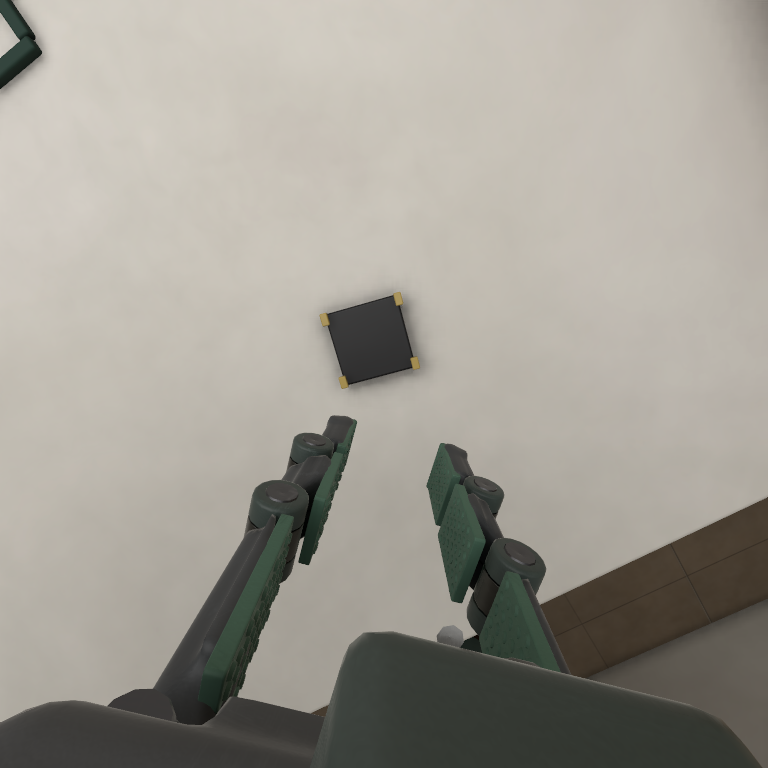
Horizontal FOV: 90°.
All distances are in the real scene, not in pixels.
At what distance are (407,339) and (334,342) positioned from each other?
58mm

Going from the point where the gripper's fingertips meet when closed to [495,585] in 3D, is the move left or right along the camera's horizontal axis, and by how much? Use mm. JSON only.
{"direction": "right", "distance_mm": 28}

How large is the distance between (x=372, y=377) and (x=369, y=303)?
59 mm

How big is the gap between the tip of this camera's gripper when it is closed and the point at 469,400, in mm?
177

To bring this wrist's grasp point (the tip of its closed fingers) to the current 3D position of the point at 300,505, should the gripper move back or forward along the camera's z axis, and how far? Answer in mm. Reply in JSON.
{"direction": "back", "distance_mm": 62}

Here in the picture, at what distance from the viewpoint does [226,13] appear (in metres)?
0.278

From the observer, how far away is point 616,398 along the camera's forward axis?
0.323 metres

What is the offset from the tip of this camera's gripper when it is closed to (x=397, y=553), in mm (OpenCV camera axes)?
(9, 119, 192)

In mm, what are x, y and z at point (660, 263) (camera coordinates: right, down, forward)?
(216, -94, 301)

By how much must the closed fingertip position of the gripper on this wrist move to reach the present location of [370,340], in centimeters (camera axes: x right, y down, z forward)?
(-1.4, -7.4, 13.9)

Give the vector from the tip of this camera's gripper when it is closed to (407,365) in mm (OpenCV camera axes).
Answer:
(15, -54, 142)

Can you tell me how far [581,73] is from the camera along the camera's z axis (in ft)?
0.910

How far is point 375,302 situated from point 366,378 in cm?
6.1

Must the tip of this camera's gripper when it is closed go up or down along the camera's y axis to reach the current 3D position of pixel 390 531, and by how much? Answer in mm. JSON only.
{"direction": "down", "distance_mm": 97}

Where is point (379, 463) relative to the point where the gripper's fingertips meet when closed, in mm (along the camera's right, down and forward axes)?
(-8, 32, 175)

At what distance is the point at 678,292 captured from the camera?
0.305m

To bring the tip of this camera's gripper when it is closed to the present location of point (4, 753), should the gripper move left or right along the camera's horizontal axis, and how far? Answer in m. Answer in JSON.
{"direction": "left", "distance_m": 0.036}

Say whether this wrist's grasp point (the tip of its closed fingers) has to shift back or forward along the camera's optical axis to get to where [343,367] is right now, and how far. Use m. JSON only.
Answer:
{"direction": "forward", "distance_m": 0.144}

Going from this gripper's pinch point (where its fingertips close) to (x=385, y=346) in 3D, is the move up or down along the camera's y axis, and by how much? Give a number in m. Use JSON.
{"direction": "up", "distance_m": 0.069}

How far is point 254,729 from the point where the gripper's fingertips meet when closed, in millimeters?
126
